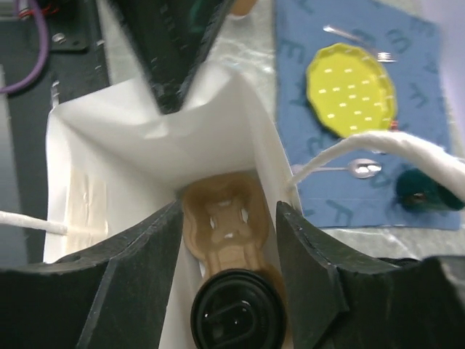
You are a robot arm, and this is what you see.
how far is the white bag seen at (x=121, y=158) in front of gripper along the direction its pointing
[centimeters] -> 6.4
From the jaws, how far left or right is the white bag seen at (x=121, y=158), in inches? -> left 3.3
